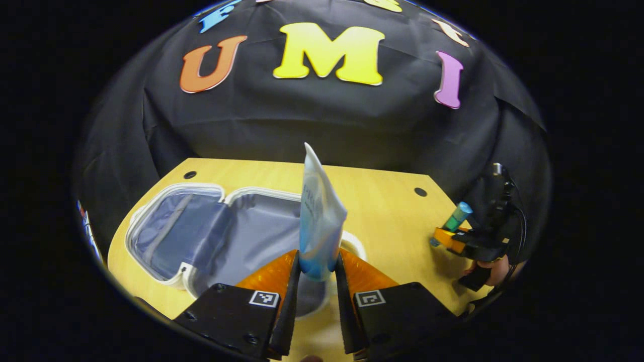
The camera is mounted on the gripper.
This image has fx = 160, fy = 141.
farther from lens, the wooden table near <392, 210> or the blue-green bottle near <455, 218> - the wooden table
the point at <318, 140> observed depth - 503 millimetres
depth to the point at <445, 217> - 374 millimetres
